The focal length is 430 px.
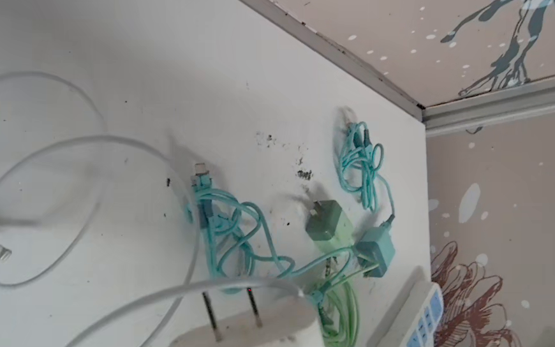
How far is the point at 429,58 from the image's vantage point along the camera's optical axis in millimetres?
634

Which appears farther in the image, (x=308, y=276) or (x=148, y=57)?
(x=308, y=276)

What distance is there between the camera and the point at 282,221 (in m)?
0.429

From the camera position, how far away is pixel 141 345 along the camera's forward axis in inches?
11.55

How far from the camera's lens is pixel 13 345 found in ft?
0.763

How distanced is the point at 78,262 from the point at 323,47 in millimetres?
389

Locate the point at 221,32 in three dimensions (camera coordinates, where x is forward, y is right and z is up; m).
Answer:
(0.394, -0.052, 0.120)

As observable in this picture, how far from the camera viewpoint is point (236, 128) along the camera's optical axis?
394 millimetres

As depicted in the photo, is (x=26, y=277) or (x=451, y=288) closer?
(x=26, y=277)

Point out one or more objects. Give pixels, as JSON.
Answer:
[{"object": "thin white cable", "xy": [148, 303]}]

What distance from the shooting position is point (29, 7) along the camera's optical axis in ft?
0.864

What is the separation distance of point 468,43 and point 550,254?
31.7cm

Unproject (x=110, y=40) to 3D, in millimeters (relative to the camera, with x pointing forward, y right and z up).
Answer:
(304, -121, 89)

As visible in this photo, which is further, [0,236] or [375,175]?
[375,175]

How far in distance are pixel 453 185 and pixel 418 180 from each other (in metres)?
0.113

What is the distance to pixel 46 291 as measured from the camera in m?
0.250

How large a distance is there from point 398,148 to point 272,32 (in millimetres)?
292

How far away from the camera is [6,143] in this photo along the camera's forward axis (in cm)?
24.3
